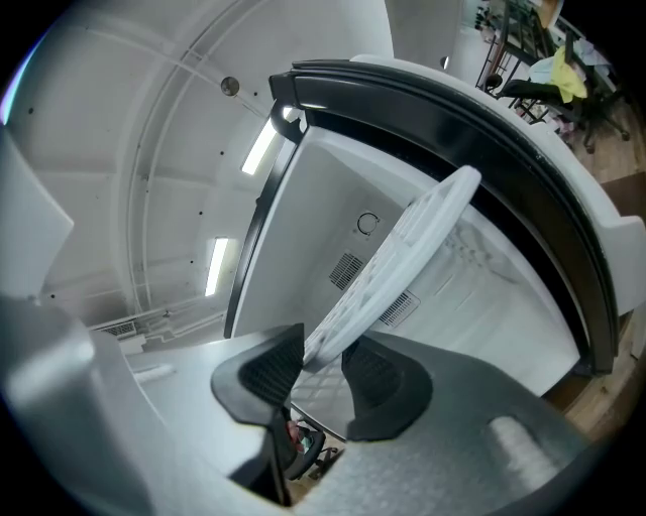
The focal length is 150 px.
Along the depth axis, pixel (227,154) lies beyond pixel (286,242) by 1.73 m.
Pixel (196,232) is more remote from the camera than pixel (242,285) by 2.06 m.
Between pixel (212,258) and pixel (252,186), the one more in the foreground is pixel (212,258).
